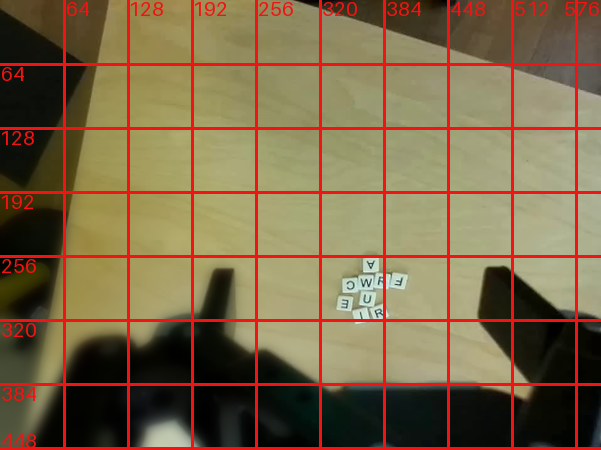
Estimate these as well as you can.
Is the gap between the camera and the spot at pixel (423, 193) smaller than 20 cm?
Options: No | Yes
No
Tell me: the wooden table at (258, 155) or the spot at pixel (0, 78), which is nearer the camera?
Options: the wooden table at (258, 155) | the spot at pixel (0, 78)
the wooden table at (258, 155)
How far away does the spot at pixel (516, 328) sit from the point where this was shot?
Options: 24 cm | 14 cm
14 cm
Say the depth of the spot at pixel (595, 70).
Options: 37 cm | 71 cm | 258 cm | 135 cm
135 cm
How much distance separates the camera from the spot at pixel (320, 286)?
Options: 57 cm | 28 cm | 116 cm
57 cm
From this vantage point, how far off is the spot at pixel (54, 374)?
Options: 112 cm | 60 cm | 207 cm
60 cm
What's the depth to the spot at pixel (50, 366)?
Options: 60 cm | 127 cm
60 cm
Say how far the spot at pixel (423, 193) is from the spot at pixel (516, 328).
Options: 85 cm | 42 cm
42 cm
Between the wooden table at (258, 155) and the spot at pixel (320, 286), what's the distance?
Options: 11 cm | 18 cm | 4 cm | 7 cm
18 cm
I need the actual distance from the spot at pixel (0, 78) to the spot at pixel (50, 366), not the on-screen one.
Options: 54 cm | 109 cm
109 cm
